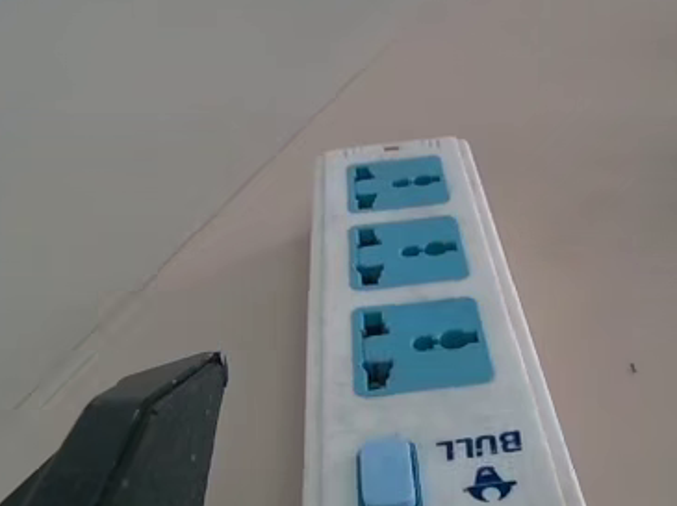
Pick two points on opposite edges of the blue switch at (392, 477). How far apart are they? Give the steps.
Real span ≈ 1.2 cm
Opposite edges: (358, 481), (417, 475)
Span in the image = sqrt((417 - 358)^2 + (481 - 475)^2) = 59 px
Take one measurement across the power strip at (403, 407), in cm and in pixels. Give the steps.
Real span ≈ 5.6 cm
Opposite edges: (307, 439), (538, 364)
Span in the image = sqrt((538 - 307)^2 + (439 - 364)^2) = 243 px
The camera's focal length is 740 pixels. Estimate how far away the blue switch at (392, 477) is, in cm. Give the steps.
Depth = focal length * real span / span in the image = 740 * 1.2 / 59 = 15.1 cm
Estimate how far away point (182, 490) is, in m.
0.086
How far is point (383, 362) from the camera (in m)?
0.174
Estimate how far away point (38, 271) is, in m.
0.293
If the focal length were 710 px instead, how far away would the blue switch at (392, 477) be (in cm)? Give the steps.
Depth = focal length * real span / span in the image = 710 * 1.2 / 59 = 14.4 cm
